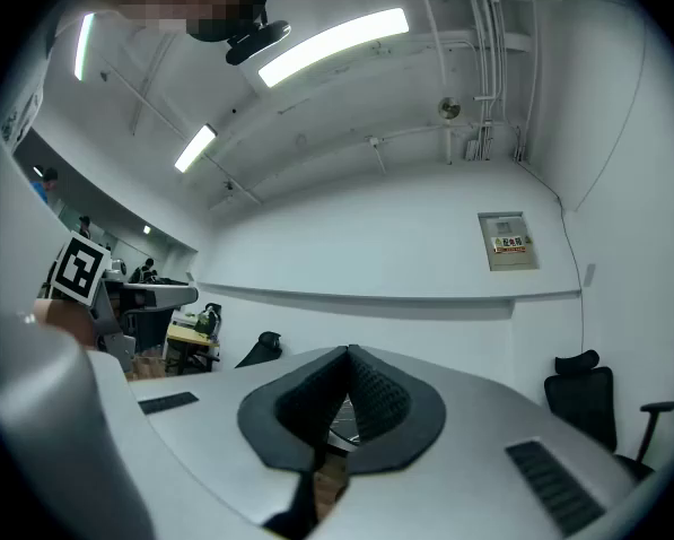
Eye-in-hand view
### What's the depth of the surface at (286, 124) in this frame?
It's 178.2 centimeters away.

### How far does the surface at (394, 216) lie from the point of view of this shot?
160.6 centimeters or so.

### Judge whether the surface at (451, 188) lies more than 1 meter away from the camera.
Yes.

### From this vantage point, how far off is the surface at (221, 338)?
It's about 234.0 centimeters away.

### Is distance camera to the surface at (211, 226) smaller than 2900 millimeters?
No.

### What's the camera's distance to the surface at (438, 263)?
124.3 centimeters from the camera.

